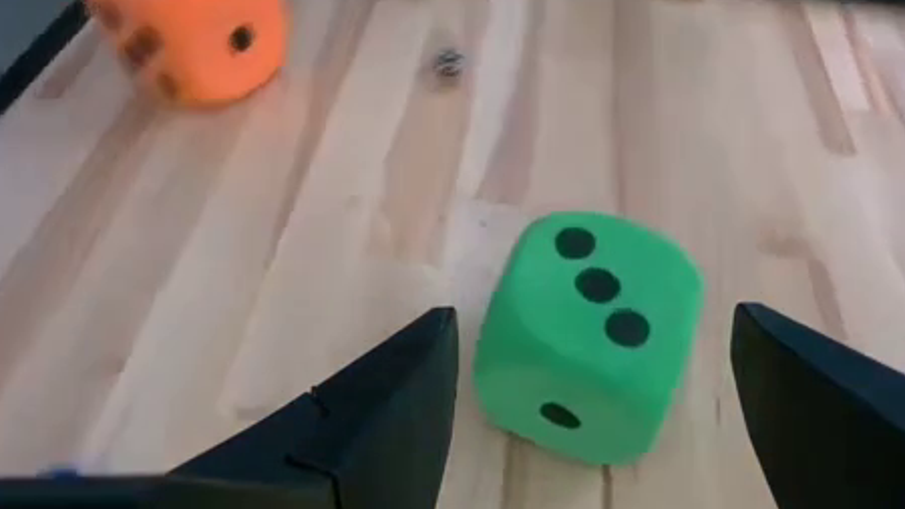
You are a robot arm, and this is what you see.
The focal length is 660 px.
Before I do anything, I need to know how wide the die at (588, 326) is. Measured across, the die at (588, 326) comes to 77 millimeters.
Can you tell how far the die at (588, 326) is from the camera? The z-distance from the camera to the die at (588, 326) is 243 millimeters.
